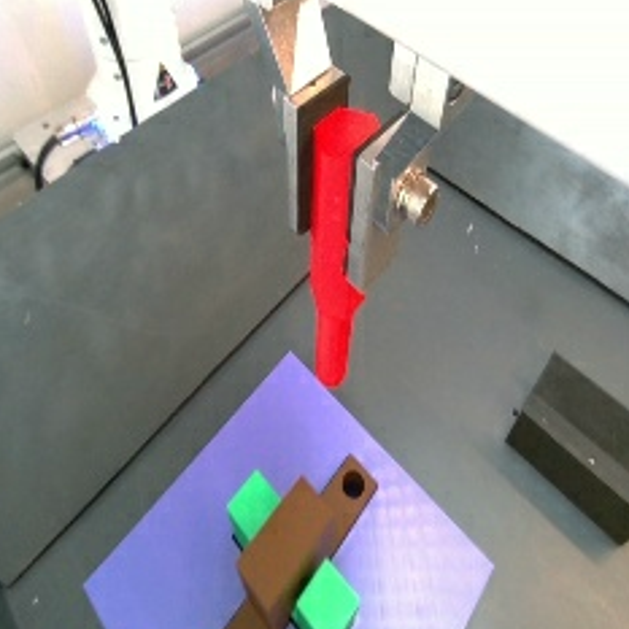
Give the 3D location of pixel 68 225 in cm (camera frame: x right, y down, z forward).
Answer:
(-23.1, -6.3, 39.4)

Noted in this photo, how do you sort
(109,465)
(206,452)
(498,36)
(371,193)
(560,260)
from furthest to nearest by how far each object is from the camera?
1. (560,260)
2. (109,465)
3. (206,452)
4. (371,193)
5. (498,36)

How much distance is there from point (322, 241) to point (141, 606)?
0.28 meters

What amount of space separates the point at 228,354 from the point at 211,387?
35 millimetres

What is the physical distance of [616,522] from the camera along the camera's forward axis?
1.240ft

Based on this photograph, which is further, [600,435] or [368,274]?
[600,435]

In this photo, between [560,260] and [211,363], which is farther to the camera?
[560,260]

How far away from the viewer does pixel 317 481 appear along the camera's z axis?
1.194 ft

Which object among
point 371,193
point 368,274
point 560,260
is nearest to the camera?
point 371,193

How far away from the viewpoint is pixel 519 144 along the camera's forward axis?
58.1cm

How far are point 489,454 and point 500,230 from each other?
26.5 centimetres

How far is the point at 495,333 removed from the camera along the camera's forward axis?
0.51 meters

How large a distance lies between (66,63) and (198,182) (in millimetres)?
436

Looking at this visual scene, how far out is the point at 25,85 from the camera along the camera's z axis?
68.3cm

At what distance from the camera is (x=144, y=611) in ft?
1.03

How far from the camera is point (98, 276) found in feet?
1.34

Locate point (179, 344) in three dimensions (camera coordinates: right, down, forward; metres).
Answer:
(-0.145, 0.024, 0.454)

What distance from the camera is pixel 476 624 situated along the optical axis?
0.36m

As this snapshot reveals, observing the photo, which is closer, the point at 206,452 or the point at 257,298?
the point at 206,452

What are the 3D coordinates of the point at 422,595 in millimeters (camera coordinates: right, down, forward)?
(83, 162, 321)

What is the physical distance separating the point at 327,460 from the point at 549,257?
0.39 meters

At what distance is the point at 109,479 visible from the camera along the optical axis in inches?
16.33

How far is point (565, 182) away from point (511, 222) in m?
0.07
